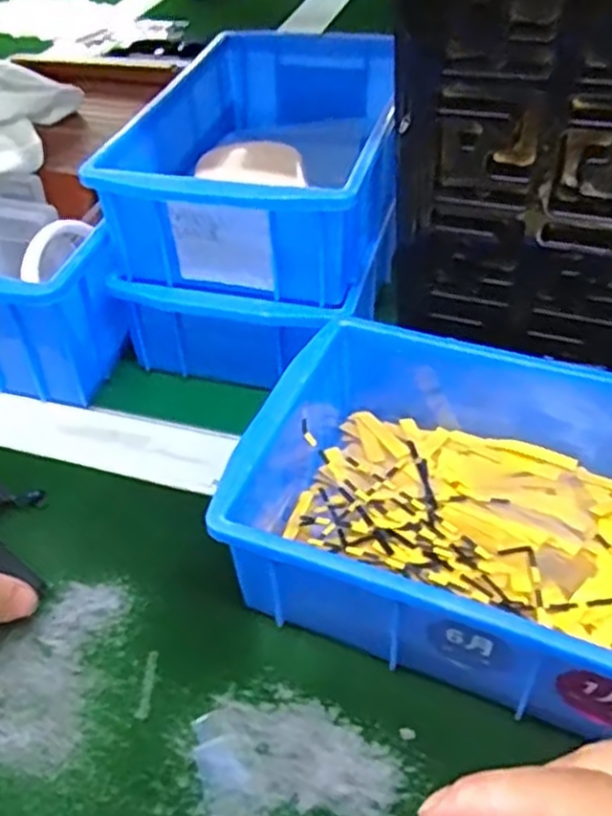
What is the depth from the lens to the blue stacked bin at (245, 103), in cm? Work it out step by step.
Edge pixels: (79, 171), (394, 169)
Real span across the line of sight ≈ 17.4 cm
Apparent span = sqrt((394 - 79)^2 + (171 - 169)^2) = 315 px
Focal length ≈ 770 px
Distance = focal length * real span / apparent span = 770 * 17.4 / 315 = 42.5 cm
